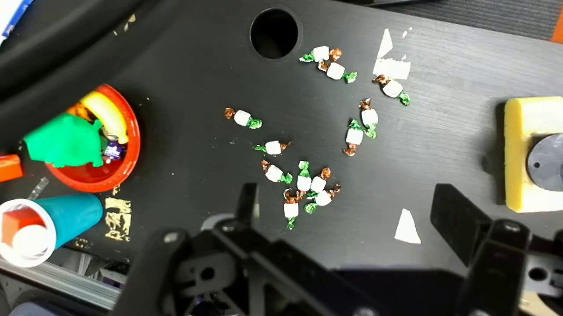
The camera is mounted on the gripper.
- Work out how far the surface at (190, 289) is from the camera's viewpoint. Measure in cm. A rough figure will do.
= 11
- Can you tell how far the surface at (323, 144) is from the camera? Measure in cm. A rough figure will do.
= 50
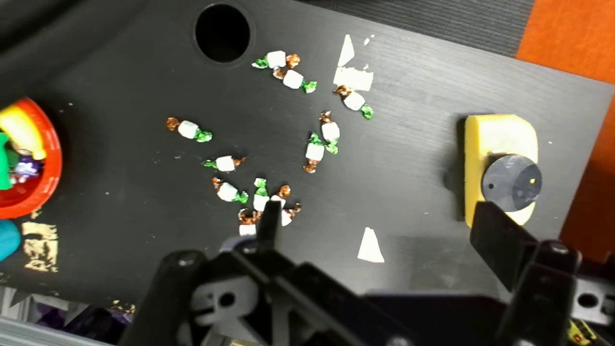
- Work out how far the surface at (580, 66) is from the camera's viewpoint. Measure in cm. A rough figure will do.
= 122
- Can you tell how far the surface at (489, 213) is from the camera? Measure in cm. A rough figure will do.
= 14
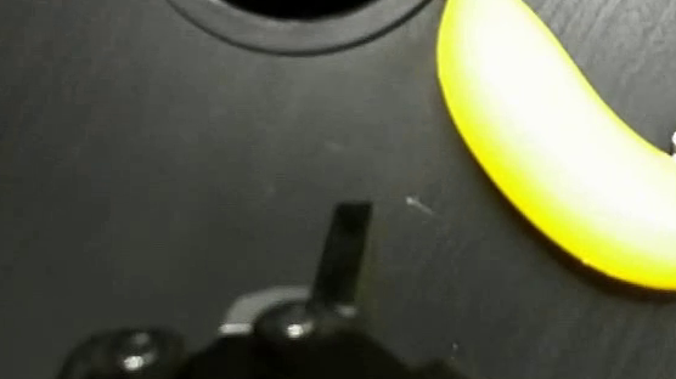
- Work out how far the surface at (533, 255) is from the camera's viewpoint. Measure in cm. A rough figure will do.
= 20
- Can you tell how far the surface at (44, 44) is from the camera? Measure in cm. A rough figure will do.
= 23
